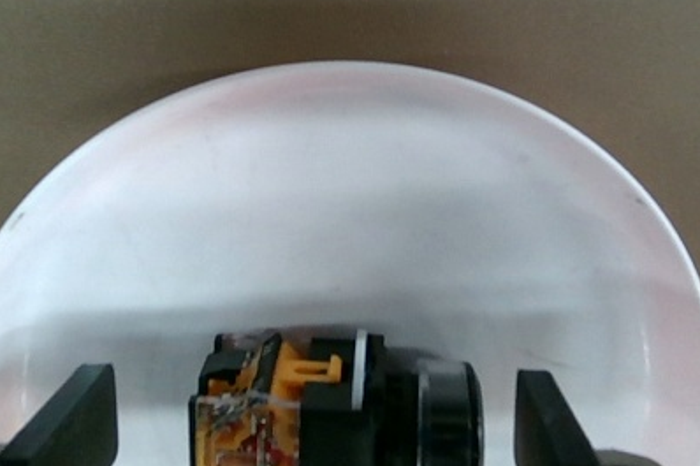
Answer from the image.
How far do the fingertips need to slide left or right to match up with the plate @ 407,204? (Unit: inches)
right: 0.8

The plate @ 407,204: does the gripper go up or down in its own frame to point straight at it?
up

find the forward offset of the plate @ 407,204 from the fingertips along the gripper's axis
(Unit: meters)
0.006

